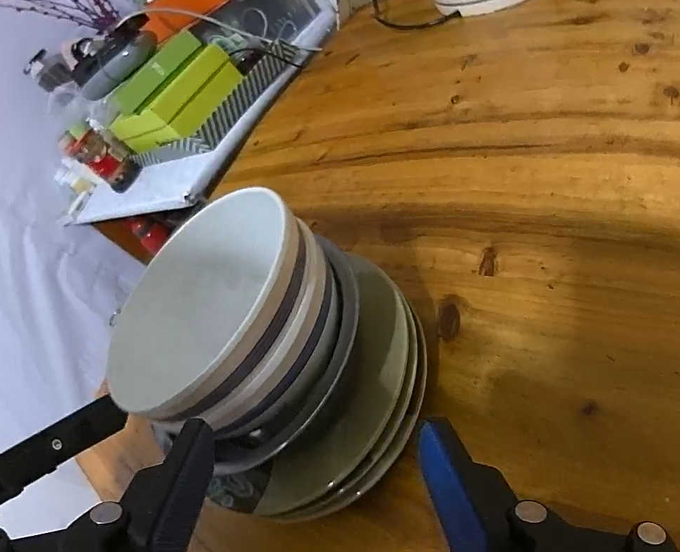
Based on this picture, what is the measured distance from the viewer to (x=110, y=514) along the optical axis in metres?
0.07

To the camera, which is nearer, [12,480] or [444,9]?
[12,480]

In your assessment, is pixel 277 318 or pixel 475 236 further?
pixel 475 236

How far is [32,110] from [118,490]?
1065 mm

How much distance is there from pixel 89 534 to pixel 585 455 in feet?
0.56

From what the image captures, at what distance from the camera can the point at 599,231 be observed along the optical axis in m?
0.19

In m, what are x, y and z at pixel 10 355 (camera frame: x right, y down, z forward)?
(-0.880, 0.196, 0.902)

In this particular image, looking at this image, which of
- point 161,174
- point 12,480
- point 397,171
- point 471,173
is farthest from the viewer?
point 161,174

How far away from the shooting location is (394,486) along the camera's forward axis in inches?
7.10

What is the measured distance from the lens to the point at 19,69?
2.687 ft

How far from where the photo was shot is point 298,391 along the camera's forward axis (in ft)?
0.51

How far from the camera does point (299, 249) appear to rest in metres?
0.16

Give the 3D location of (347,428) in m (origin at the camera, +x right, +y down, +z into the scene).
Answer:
(0.004, 0.064, 0.174)

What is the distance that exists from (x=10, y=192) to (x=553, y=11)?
1185mm

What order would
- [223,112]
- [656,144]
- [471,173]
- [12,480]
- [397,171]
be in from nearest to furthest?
[12,480]
[656,144]
[471,173]
[397,171]
[223,112]

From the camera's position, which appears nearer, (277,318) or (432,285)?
(277,318)

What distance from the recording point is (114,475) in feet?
0.97

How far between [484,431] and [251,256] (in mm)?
129

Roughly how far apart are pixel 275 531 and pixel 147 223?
3.343 ft

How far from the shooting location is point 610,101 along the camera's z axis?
234 mm

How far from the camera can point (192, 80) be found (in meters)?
0.55

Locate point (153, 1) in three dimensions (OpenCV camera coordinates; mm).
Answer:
(-304, -477, 579)

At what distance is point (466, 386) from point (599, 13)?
36.2 cm
